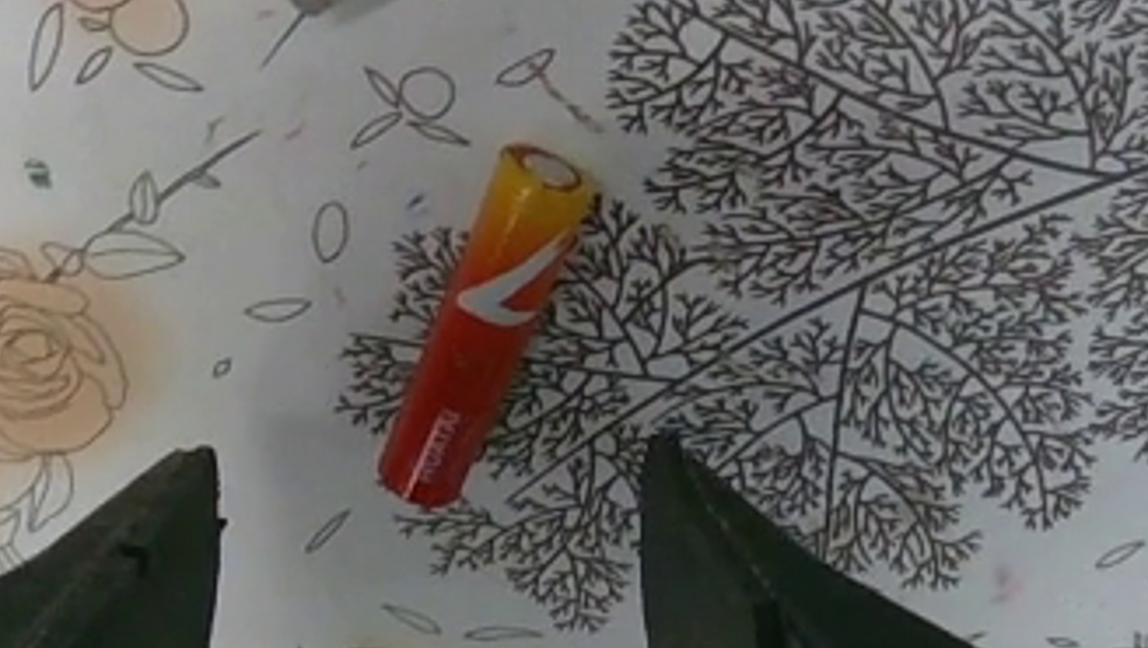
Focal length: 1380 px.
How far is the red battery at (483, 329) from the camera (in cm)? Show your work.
True size ≈ 1.0 cm
Endpoints: (438, 310), (525, 346)
Size in pixels = √((525 − 438)² + (346 − 310)²) = 94 px
Distance = focal length × true size / size in pixels = 1380 × 1.0 / 94 = 14.7 cm
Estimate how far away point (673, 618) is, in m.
0.127
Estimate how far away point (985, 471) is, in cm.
15.7
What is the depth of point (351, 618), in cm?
18.1
